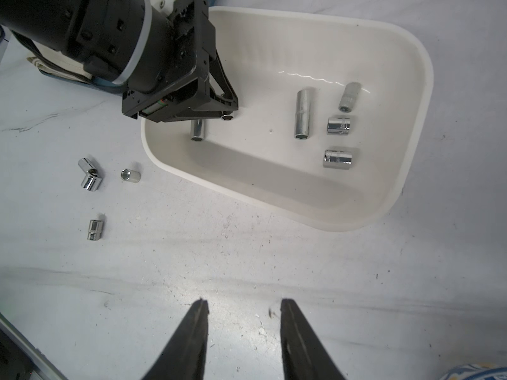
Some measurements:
- how much left or right till im lined up with the slim chrome socket @ (304, 95)
Report lengths in cm.
= 6.3 to the right
- Please report the up or down distance, in the wrist camera image, between the gripper's pointing line and the slim chrome socket @ (304, 95). Report lengths in cm.
= 7.0 up
- How far must the end effector move forward until its tips are level with the slim chrome socket @ (304, 95)? Report lengths in cm.
= 19.5
